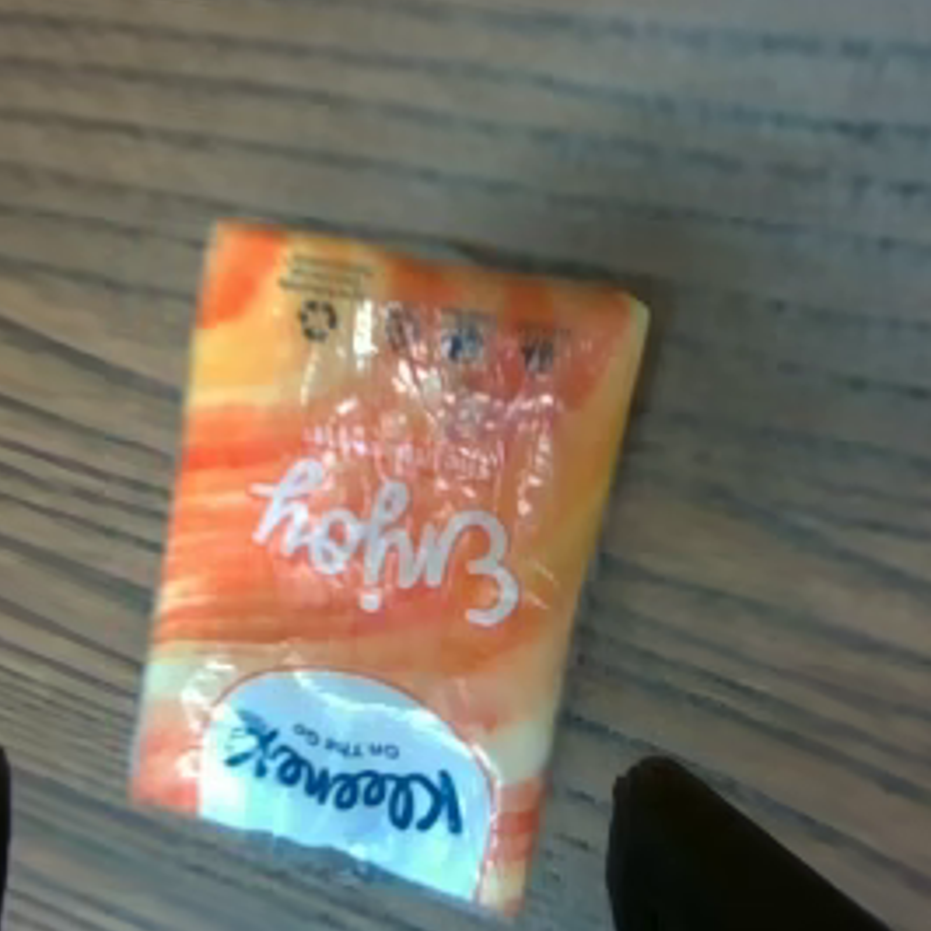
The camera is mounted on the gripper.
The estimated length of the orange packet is 2.8 inches.
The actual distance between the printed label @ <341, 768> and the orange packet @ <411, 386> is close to 1.8 inches.
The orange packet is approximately 1.9 inches in width.
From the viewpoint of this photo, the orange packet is 5.0 inches away.
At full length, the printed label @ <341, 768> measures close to 1.4 inches.
